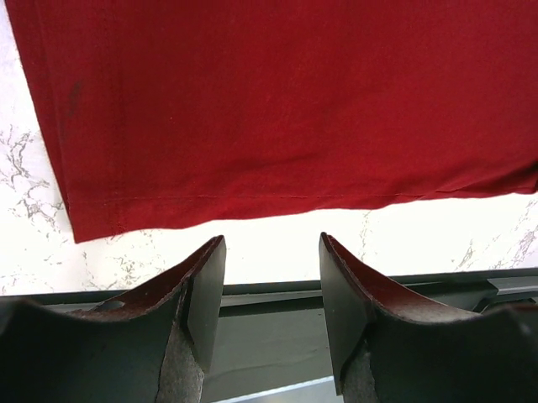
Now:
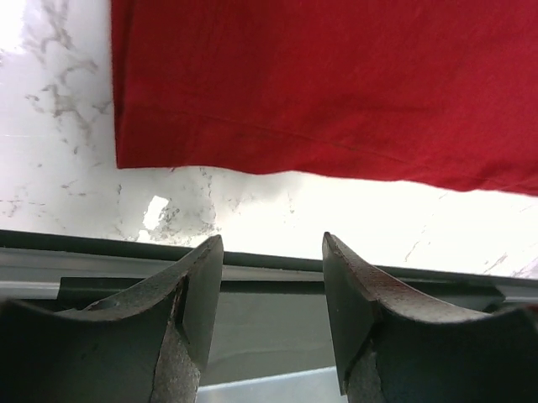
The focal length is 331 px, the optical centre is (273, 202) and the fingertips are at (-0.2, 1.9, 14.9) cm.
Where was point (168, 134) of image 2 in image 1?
[106, 215]
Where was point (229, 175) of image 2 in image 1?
[164, 232]
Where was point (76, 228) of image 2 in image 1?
[61, 287]
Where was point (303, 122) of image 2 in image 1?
[205, 187]
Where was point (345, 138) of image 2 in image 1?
[243, 191]
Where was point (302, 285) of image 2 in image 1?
[272, 304]
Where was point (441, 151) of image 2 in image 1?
[340, 182]
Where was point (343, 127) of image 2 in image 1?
[238, 184]
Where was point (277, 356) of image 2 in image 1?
[265, 371]
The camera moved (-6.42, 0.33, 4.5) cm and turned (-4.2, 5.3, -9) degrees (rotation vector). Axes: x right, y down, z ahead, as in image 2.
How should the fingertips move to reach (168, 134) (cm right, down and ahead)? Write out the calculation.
Same point in image 1: (106, 215)
Lens distortion: small
Without the rotation = (106, 215) rotated by (4.2, -5.3, 9) degrees = (67, 161)
Parallax in x = 67 − 168 = -101 px
Pixels from centre = 67 − 273 = -206 px
Depth = (focal length × move right − pixels from centre × move ahead) ÷ parallax = (331 × (-6.42) − (-206) × 4.5) ÷ (-101) = (-2125.02 − (-927)) ÷ (-101) = -1198.02 ÷ (-101) = 11.9 cm
Right of the camera = (x − centre x) × depth ÷ focal length = (168 − 273) × 11.9 ÷ 331 = -3.8 cm
Down from the camera = (y − centre y) × depth ÷ focal length = (134 − 202) × 11.9 ÷ 331 = -2.4 cm
From the fingertips = (right, down, depth) − fingertips = (-3.8, -2.4, 11.9) − (-0.2, 1.9, 14.9) = (-3.6, -4.3, -3.0) cm
Between the fingers? no
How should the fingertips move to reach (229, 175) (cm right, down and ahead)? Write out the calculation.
Same point in image 1: (164, 232)
Lens distortion: small
Without the rotation = (164, 232) rotated by (4.2, -5.3, 9) degrees = (128, 188)
Parallax in x = 128 − 229 = -101 px
Pixels from centre = 128 − 273 = -145 px
Depth = (focal length × move right − pixels from centre × move ahead) ÷ parallax = (331 × (-6.42) − (-145) × 4.5) ÷ (-101) = (-2125.02 − (-652.5)) ÷ (-101) = -1472.52 ÷ (-101) = 14.6 cm
Right of the camera = (x − centre x) × depth ÷ focal length = (229 − 273) × 14.6 ÷ 331 = -1.9 cm
Down from the camera = (y − centre y) × depth ÷ focal length = (175 − 202) × 14.6 ÷ 331 = -1.2 cm
From the fingertips = (right, down, depth) − fingertips = (-1.9, -1.2, 14.6) − (-0.2, 1.9, 14.9) = (-1.7, -3.1, -0.3) cm
Between the fingers? no
